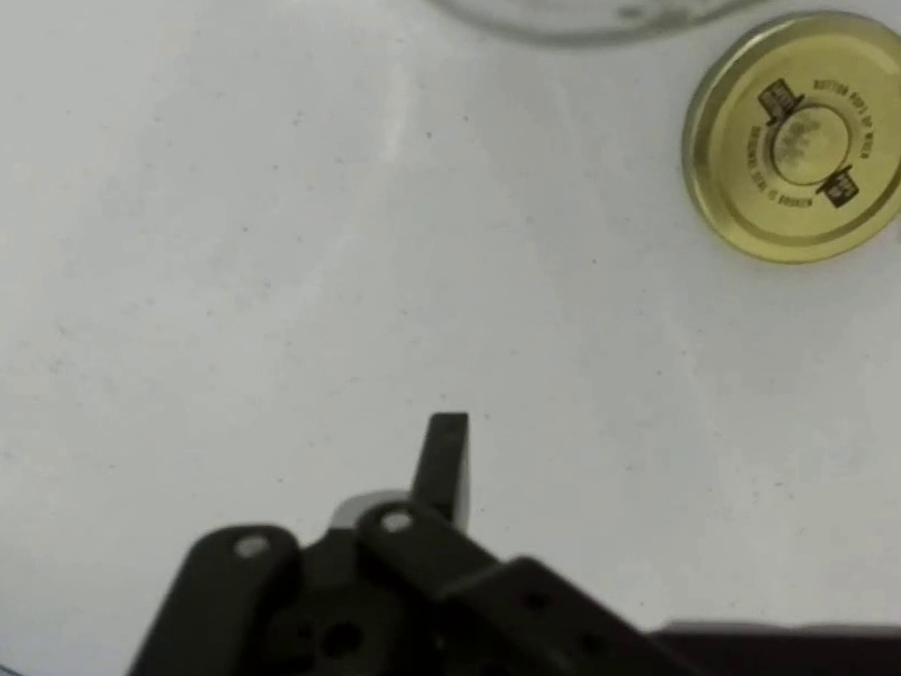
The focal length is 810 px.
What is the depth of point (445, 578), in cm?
10.0
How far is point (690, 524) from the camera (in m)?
0.280
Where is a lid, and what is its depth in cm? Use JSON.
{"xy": [809, 125], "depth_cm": 21.6}
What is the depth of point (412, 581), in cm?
10.1
